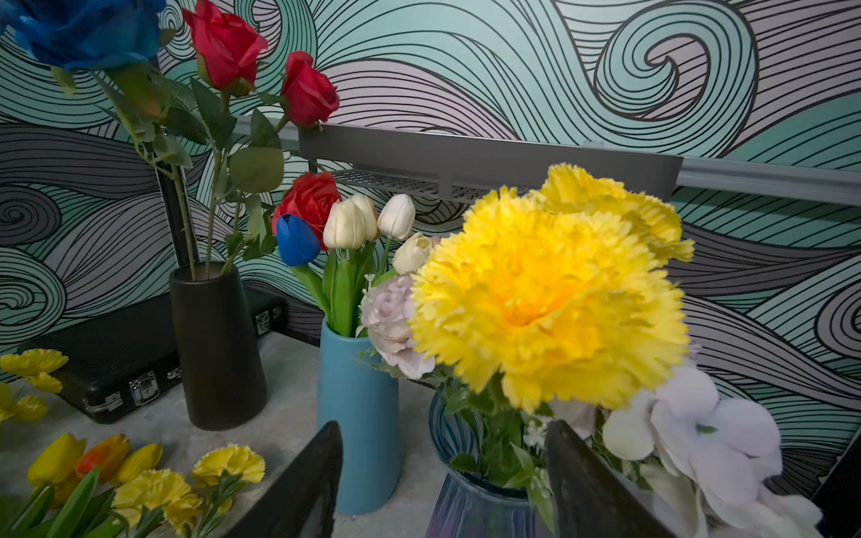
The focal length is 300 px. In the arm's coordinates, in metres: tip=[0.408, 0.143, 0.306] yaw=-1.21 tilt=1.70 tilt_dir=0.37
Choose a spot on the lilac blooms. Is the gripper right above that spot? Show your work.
Lilac blooms: at (699, 433)
Where the gripper would land: (440, 438)
Offset right in the image ≈ 0.104 m
Offset up in the image ≈ 0.021 m
Image right, in the arm's axes = (cos(yaw), sin(yaw)) = (cos(-1.21), sin(-1.21)) = (0.353, -0.936)
Image up, in the arm's axes = (-sin(yaw), cos(yaw)) = (0.936, 0.353)
Move = offset right * image right + offset up * image up = 0.104 * (0.353, -0.936) + 0.021 * (0.936, 0.353) = (0.056, -0.090) m
Target = tip + move = (0.408, 0.143) + (0.056, -0.090) = (0.464, 0.053) m
Length of the move = sqrt(0.056^2 + (-0.090)^2) = 0.106 m
Lined up (within 0.02 m)? 0.106 >= 0.02, so no
